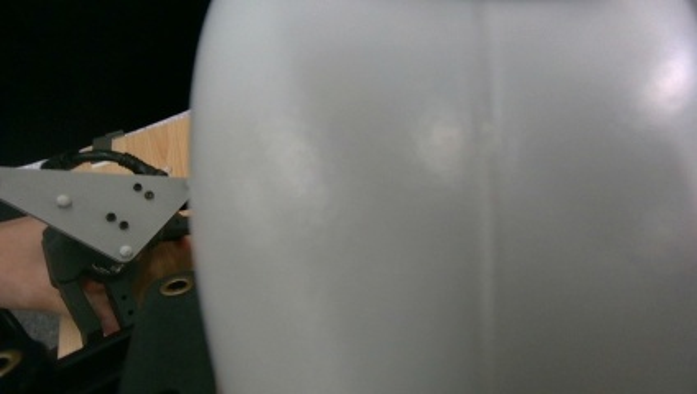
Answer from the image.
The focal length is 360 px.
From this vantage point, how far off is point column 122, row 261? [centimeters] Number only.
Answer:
17.8
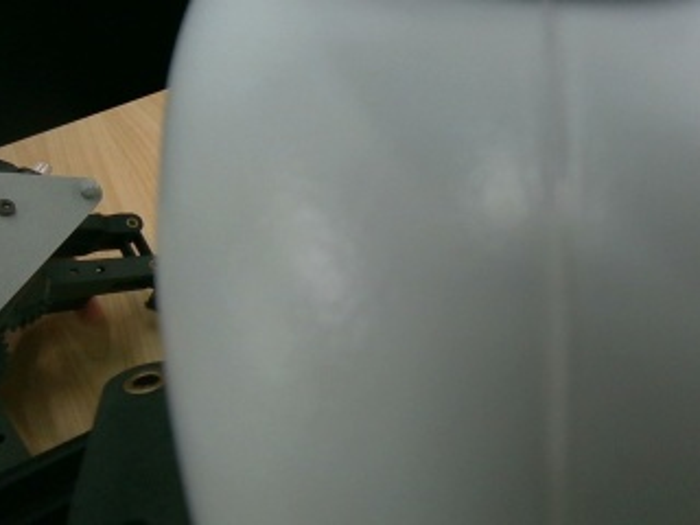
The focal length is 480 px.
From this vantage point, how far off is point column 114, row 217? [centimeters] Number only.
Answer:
21.5
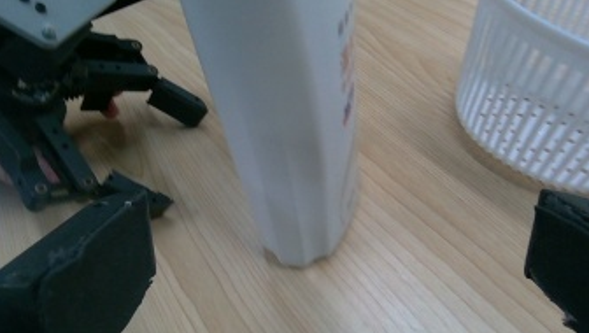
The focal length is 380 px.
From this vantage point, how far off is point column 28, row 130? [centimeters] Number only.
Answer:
20.7
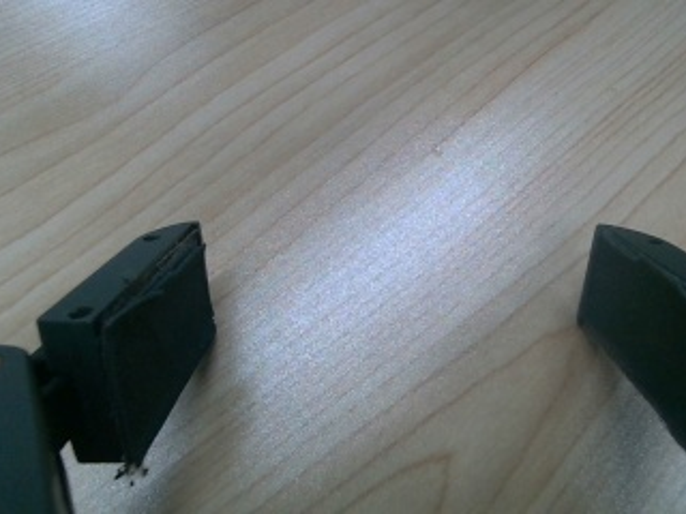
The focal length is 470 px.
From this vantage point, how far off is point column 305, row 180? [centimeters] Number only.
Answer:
11.7
